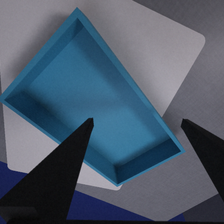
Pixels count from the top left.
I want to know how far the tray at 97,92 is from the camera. 17.8 cm
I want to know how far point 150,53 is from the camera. 15.3 cm
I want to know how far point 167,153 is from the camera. 19.2 cm
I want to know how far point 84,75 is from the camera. 16.8 cm
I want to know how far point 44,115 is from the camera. 18.5 cm
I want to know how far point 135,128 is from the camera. 20.3 cm
